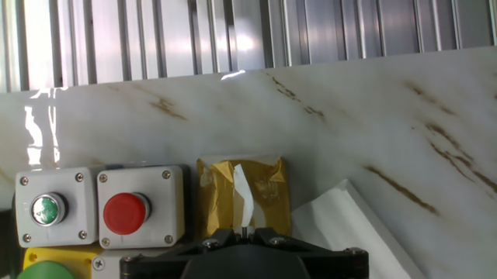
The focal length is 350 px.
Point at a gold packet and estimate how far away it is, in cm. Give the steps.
Position in the image: (223, 201)
Edge pixels: (197, 198), (288, 195)
Apparent size = √((288 - 197)² + (198 - 195)²) = 91 px
True size ≈ 9.2 cm
Distance = focal length × true size / apparent size = 350 × 9.2 / 91 = 35.4 cm
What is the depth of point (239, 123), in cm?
38.2
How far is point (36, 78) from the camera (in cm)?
39.8
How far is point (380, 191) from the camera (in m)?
0.371
